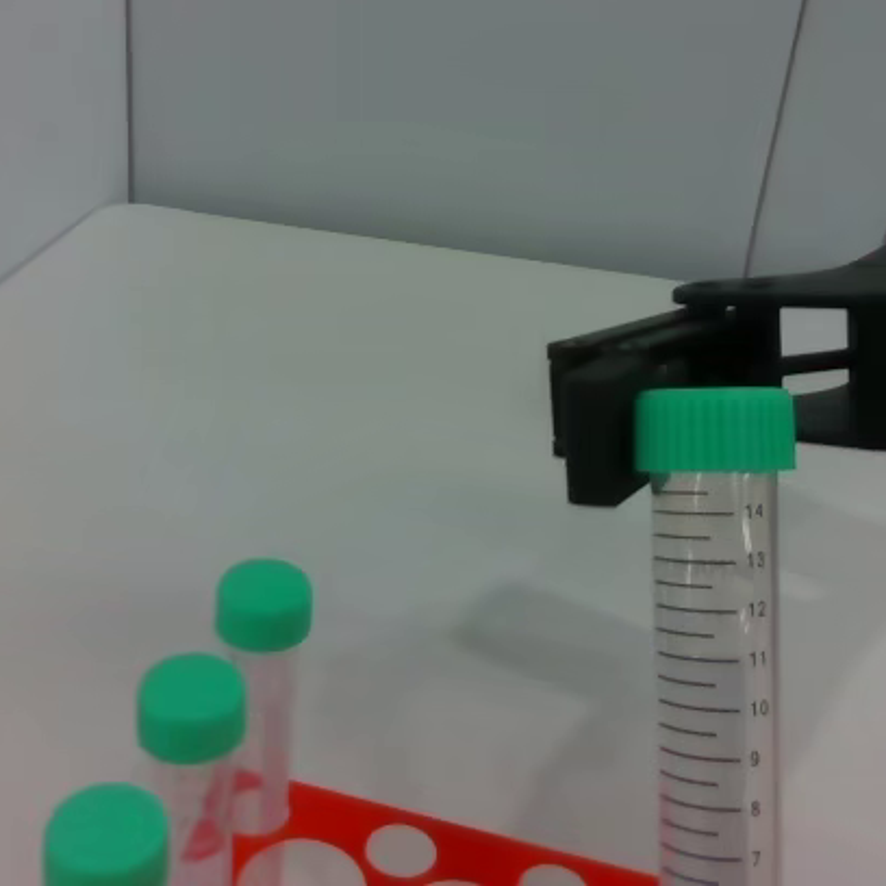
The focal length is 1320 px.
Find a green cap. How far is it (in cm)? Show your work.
Location: (109, 832)
Edge pixels: (44, 834), (166, 834)
Size in pixels = 166 - 44 = 122 px
True size ≈ 2.0 cm
Distance = focal length * true size / size in pixels = 1320 * 2.0 / 122 = 21.6 cm
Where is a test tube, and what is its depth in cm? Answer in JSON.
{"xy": [263, 615], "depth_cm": 27.8}
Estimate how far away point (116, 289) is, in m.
0.692
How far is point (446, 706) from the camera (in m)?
0.430
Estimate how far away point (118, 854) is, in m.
0.217
